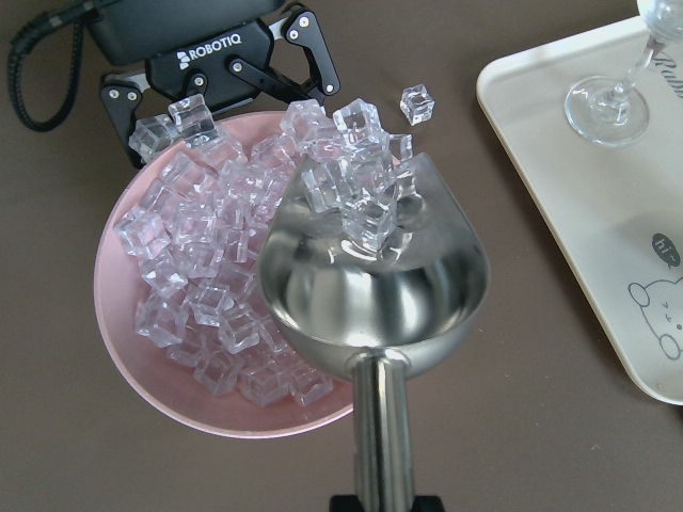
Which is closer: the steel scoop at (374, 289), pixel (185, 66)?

The steel scoop at (374, 289).

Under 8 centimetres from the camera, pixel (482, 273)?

No.

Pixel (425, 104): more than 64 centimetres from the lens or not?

No.

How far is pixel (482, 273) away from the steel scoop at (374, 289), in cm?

Approximately 3.6 centimetres.

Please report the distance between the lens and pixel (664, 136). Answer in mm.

Approximately 410 millimetres.

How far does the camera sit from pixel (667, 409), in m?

Approximately 0.336 metres.

